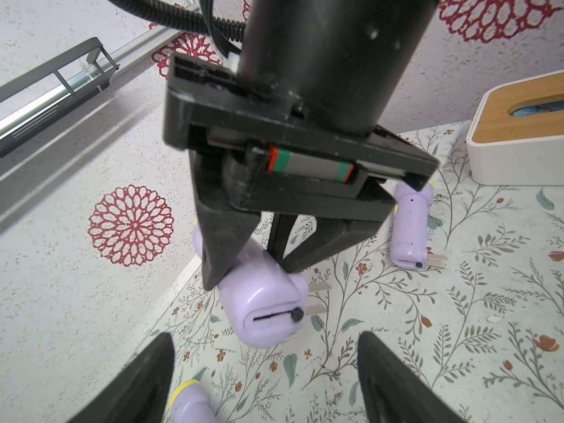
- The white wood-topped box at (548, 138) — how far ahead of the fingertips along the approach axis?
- 17.9 centimetres
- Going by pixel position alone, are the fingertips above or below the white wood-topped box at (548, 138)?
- below
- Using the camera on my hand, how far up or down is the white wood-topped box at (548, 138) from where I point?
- up 4.0 centimetres
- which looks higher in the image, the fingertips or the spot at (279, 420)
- the fingertips
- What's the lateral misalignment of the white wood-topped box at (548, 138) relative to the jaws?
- right 27.9 centimetres
